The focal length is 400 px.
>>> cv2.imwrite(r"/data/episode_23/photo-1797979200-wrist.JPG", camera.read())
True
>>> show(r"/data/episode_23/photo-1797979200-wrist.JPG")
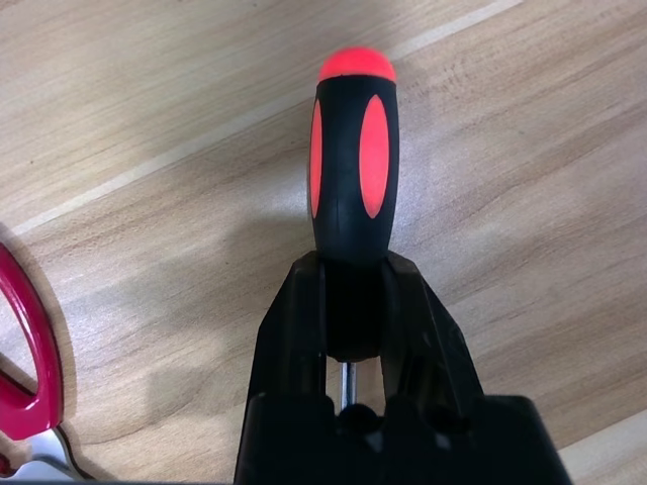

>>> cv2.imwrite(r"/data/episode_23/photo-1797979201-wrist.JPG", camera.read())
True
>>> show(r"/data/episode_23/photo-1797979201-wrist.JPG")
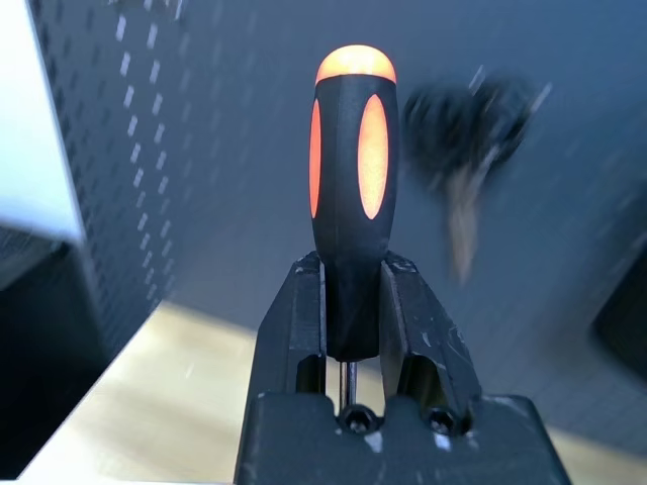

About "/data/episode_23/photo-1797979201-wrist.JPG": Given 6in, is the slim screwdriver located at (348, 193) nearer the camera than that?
yes
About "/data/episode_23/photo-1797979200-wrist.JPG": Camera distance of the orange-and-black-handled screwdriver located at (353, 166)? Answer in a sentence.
From the lens, the orange-and-black-handled screwdriver located at (353, 166) is about 4.0in away.
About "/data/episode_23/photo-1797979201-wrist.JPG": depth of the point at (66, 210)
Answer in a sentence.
The point at (66, 210) lies at roughly 22.4in from the camera.
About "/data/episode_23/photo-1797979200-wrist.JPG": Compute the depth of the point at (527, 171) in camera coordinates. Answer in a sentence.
Along the camera's viewing axis, the point at (527, 171) is 4.8in out.
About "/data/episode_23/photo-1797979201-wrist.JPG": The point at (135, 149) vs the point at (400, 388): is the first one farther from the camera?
yes
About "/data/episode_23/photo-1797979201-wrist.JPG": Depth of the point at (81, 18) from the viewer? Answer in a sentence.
The distance from the camera to the point at (81, 18) is 11.1in.
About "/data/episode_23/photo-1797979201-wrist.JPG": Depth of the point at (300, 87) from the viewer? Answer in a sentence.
The z-distance from the camera to the point at (300, 87) is 10.7in.
